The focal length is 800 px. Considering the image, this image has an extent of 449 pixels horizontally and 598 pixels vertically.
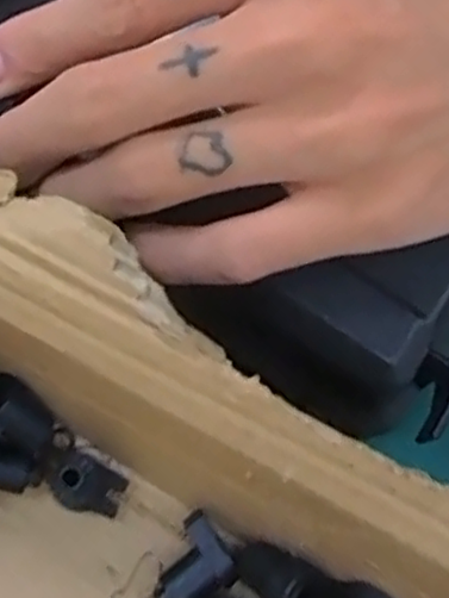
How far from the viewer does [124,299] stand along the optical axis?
0.151m

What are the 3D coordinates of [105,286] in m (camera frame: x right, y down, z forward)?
(-0.023, -0.003, 0.152)

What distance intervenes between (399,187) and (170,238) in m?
0.050

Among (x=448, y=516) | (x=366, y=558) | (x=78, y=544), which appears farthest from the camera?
(x=78, y=544)

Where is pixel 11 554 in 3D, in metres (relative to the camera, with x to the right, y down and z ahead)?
(-0.050, 0.059, 0.193)

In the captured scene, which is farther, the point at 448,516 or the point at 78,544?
the point at 78,544

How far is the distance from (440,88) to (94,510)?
0.408ft

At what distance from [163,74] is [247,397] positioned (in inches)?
2.62

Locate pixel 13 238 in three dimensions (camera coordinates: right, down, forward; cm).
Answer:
(-4.1, -1.2, 15.5)

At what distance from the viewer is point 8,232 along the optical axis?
15.5 centimetres

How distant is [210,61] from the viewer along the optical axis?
15.8 centimetres

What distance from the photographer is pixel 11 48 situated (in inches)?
7.22

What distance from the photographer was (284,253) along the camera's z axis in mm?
169

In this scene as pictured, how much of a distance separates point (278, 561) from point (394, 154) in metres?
0.092

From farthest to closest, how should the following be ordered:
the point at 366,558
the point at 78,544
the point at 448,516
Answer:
the point at 78,544
the point at 366,558
the point at 448,516

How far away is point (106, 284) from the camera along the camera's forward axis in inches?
5.99

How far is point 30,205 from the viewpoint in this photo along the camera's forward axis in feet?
0.515

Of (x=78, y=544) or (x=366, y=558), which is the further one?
(x=78, y=544)

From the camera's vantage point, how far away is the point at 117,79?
160 mm

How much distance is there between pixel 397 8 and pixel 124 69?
0.058 m

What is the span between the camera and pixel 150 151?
0.541ft
